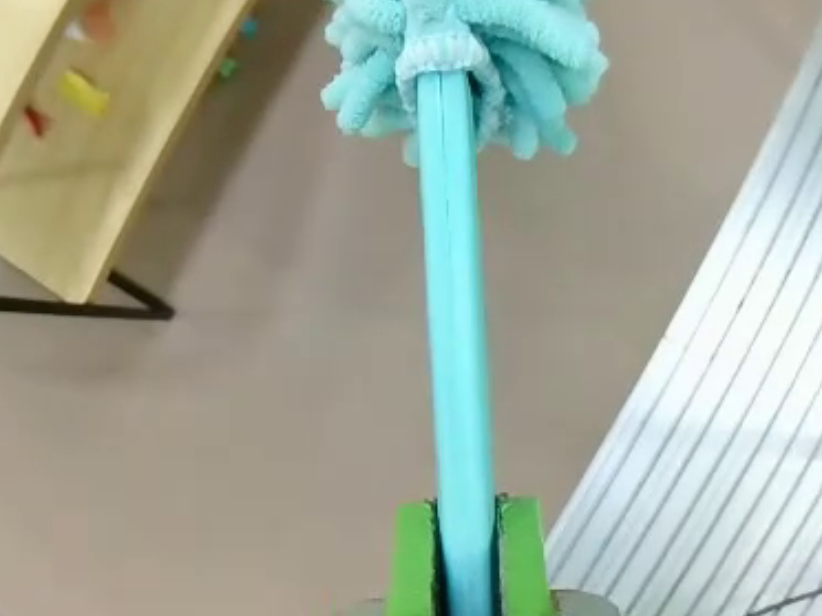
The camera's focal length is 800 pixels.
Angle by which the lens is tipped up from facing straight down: 8°
